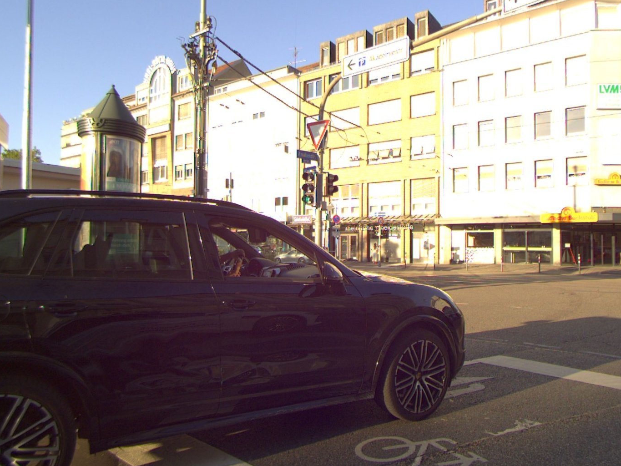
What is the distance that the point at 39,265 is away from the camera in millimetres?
2646

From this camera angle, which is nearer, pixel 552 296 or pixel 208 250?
pixel 208 250

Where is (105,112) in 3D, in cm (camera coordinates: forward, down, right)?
(1152, -299, -528)

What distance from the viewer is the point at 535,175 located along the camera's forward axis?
29525 millimetres

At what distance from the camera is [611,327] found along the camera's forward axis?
7456mm

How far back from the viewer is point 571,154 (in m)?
28.3

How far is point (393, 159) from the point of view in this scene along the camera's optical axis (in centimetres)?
3529

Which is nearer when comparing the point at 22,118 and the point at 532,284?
the point at 22,118

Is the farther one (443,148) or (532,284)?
(443,148)

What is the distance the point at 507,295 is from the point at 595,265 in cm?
1814

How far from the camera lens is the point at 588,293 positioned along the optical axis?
39.2 ft

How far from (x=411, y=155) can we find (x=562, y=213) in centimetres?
1165

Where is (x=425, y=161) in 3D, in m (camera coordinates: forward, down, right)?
(33.79, -5.19, 8.69)

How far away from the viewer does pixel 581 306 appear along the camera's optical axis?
992 centimetres

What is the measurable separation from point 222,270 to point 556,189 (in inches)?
1166

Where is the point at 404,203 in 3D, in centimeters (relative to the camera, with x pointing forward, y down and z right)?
(3479, -219, 727)

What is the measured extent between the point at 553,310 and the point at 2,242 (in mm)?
9754

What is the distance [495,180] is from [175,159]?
113 ft

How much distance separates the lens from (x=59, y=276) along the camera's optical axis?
8.62 feet

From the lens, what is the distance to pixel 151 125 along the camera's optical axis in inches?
2059

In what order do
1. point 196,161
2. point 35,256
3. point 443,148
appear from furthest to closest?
point 443,148 → point 196,161 → point 35,256

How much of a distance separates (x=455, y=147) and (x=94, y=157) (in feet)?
88.0

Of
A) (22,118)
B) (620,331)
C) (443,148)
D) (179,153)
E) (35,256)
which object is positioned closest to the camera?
(35,256)
